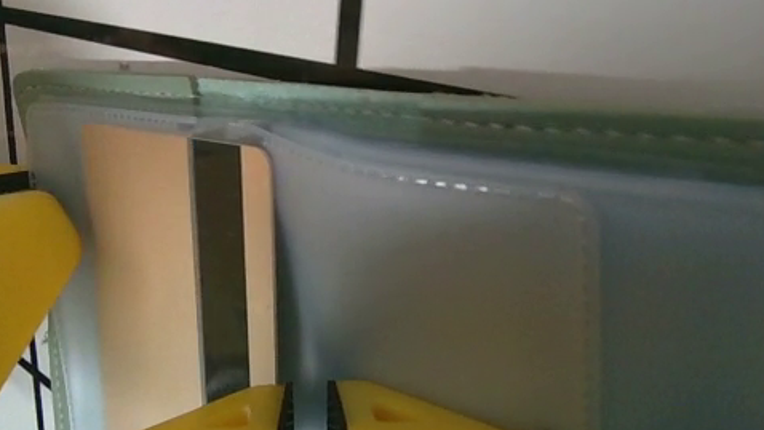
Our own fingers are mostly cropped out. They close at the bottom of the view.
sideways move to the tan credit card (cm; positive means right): -2.2
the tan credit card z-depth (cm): 10.8
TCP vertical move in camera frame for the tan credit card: up
